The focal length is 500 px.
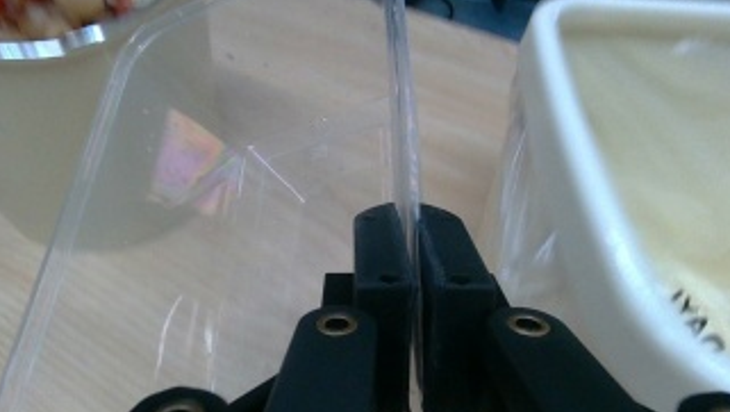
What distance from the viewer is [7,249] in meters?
0.271

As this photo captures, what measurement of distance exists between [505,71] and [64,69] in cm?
33.4

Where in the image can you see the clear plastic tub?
[214, 180]

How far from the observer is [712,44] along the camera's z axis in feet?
0.623

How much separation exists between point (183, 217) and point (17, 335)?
103 millimetres

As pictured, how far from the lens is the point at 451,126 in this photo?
36.8 cm

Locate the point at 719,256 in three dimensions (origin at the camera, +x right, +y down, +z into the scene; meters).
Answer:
(0.184, 0.026, 0.259)

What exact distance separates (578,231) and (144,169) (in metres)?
0.231

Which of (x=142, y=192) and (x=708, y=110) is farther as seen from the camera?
(x=142, y=192)

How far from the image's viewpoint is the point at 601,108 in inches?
8.36

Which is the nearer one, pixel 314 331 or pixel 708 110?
pixel 314 331

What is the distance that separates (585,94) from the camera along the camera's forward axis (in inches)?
8.17

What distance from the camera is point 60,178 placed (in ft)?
0.782

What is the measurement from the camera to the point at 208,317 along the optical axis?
0.253 metres

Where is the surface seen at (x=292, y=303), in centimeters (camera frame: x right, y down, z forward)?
(-3.9, 5.2, 25.9)

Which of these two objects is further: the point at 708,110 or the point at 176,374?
the point at 176,374

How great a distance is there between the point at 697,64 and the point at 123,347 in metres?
0.281

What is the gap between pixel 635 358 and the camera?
0.089 meters
